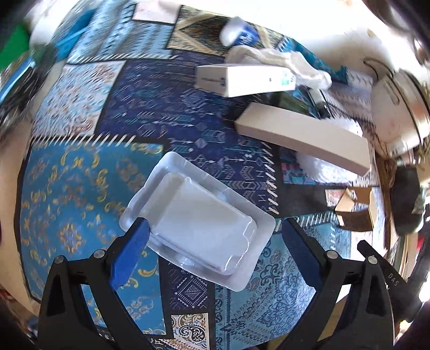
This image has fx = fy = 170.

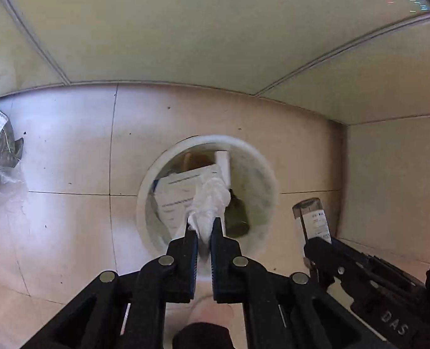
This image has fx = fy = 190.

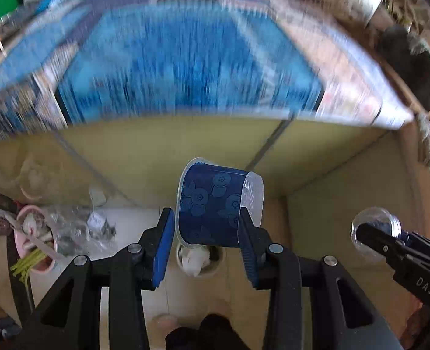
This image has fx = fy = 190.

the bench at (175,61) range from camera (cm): 14
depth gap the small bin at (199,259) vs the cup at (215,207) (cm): 46
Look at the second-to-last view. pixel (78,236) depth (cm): 27
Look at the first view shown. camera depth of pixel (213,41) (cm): 26
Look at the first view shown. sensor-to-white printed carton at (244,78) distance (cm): 15
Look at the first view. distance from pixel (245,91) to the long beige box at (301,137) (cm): 8
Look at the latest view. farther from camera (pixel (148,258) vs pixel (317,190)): pixel (317,190)
